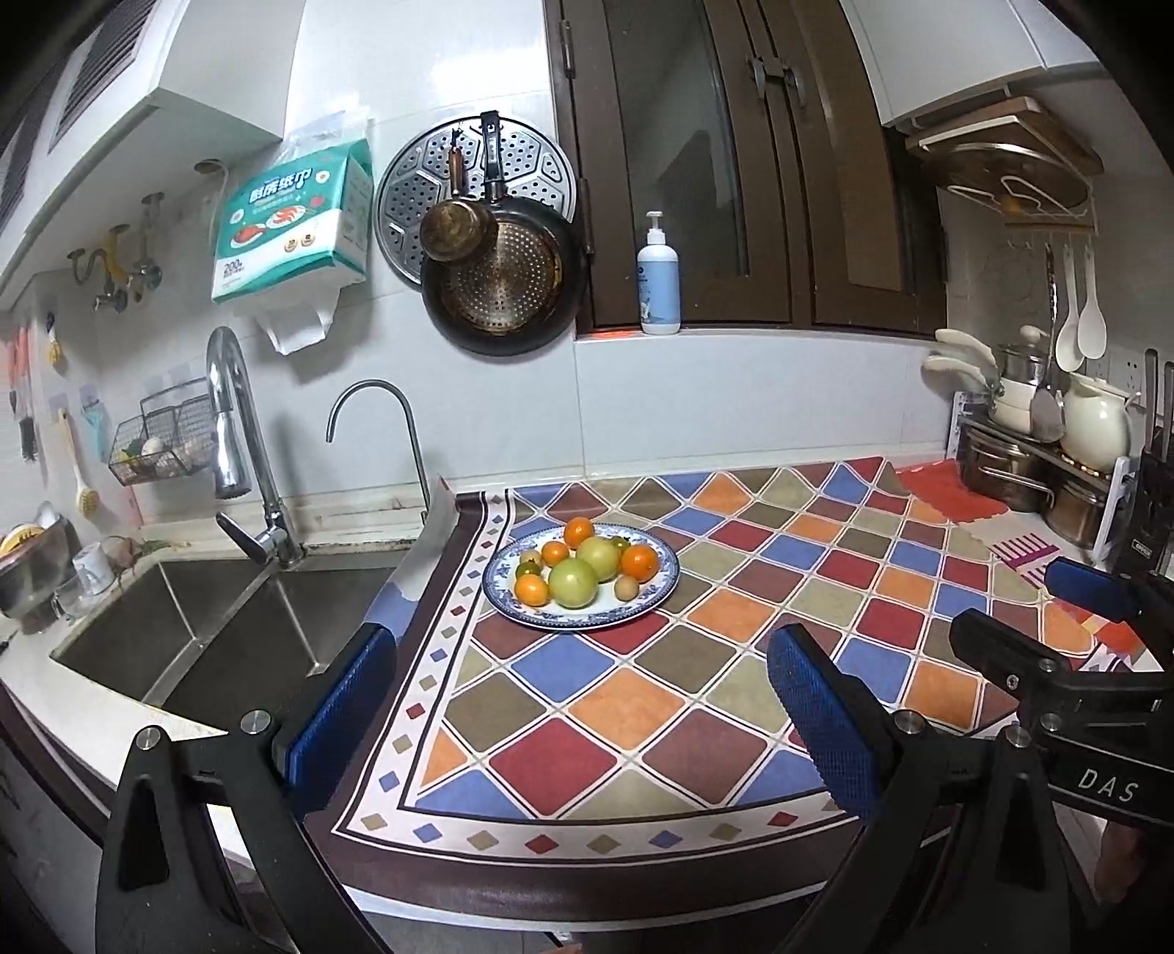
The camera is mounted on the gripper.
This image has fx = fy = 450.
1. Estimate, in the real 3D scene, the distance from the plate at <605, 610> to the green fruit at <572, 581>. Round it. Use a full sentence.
A straight line from the plate at <605, 610> to the green fruit at <572, 581> would be 4 cm long.
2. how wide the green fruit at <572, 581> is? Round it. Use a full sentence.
A gripper closing on the green fruit at <572, 581> needs an opening of about 5 cm.
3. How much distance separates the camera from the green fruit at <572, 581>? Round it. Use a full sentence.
The green fruit at <572, 581> appears at a camera distance of 44 cm.
